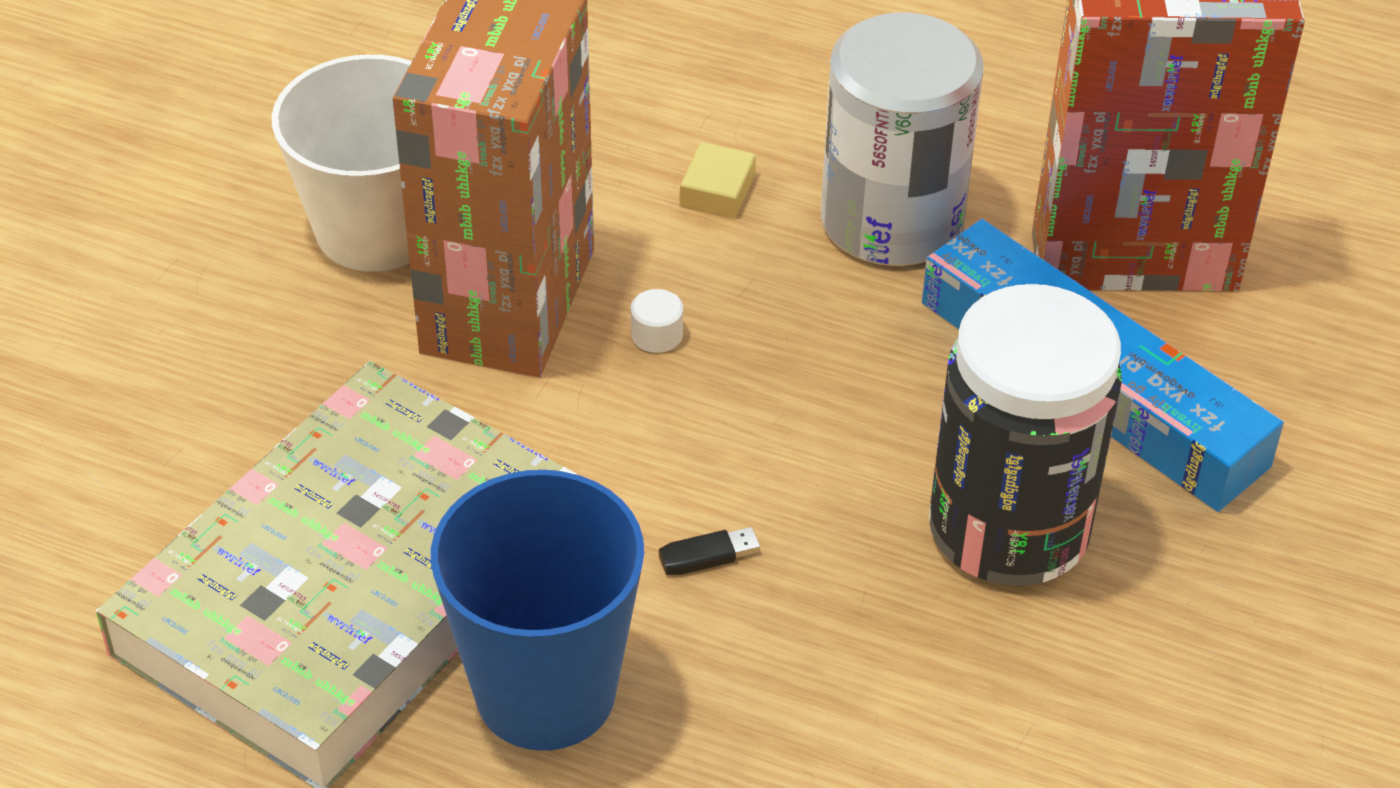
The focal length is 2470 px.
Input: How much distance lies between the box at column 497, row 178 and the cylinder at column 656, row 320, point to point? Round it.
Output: 5 in
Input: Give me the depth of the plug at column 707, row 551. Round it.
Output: 44 in
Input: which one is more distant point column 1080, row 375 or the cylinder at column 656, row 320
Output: the cylinder at column 656, row 320
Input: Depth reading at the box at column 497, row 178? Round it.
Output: 43 in
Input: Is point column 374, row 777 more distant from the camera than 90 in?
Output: no
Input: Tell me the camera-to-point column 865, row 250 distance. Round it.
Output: 49 in
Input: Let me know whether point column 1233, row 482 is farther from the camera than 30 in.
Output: yes
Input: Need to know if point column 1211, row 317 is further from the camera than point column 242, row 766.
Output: yes
